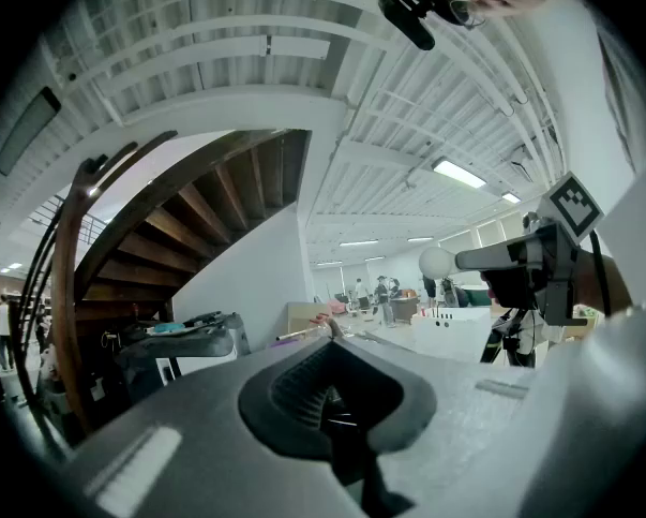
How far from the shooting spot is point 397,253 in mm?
5181

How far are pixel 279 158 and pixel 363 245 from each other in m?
3.877

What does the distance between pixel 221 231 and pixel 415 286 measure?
5578 mm

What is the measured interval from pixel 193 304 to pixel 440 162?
3145mm

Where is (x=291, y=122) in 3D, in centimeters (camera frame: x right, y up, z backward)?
(-21.6, 92.2, -89.6)

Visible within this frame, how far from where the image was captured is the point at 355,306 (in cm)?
527.9

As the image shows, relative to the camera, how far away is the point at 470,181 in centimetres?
147.3

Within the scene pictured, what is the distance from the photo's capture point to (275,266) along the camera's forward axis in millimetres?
2037

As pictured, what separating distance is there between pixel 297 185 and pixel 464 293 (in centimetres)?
530.9

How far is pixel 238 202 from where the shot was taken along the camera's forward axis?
56.80 inches

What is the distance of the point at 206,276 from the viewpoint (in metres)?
1.751

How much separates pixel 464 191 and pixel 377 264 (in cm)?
331.2

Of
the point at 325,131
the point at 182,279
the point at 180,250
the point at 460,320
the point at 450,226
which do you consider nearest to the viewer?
the point at 325,131

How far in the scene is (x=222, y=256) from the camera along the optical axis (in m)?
1.839

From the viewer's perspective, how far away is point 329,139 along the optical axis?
110.5cm

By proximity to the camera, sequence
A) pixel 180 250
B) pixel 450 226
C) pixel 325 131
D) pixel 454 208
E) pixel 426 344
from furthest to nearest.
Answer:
pixel 450 226 > pixel 454 208 > pixel 426 344 > pixel 180 250 > pixel 325 131

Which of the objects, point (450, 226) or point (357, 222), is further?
point (450, 226)

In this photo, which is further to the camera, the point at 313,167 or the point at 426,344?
the point at 426,344

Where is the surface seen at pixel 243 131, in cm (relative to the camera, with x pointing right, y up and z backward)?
(-54.3, 86.2, -86.7)

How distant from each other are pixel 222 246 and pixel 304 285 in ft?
3.834

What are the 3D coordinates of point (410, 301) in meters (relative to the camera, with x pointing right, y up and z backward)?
(2.429, -1.199, -4.080)

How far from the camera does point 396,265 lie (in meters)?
5.317

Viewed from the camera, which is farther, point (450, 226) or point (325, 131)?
point (450, 226)
